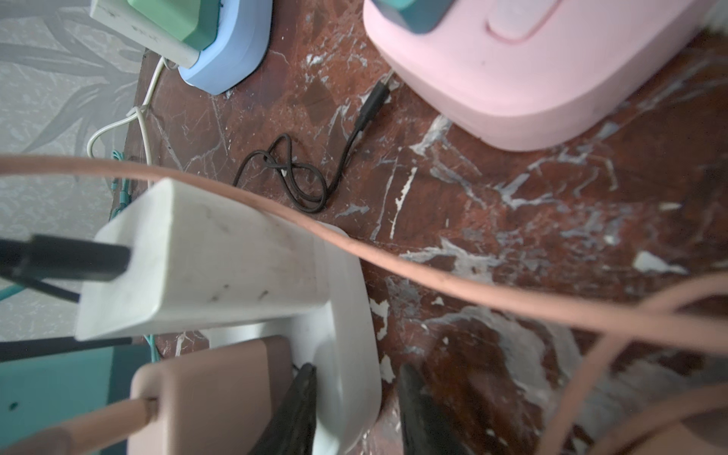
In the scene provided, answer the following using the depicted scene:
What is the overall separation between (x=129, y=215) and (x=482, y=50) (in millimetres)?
108

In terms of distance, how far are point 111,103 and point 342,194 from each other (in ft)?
2.065

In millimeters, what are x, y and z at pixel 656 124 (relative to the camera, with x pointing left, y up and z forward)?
(-86, 28, 73)

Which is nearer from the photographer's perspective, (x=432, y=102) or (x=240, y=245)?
(x=240, y=245)

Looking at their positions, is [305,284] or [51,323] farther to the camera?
[51,323]

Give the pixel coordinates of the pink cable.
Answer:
[393, 262]

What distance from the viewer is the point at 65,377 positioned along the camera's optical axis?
9.1cm

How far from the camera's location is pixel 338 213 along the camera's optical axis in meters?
0.141

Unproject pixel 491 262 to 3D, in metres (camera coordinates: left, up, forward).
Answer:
(-0.050, -0.012, 0.094)

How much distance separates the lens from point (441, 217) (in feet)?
0.351

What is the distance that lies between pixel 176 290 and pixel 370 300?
84 millimetres

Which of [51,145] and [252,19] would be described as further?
[51,145]

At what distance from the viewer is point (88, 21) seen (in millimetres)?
456

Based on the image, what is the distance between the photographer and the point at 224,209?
68 mm

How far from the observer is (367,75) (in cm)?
14.0

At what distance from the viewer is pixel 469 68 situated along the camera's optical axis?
0.076 meters

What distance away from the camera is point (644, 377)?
6.9cm

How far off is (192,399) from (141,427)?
12 millimetres
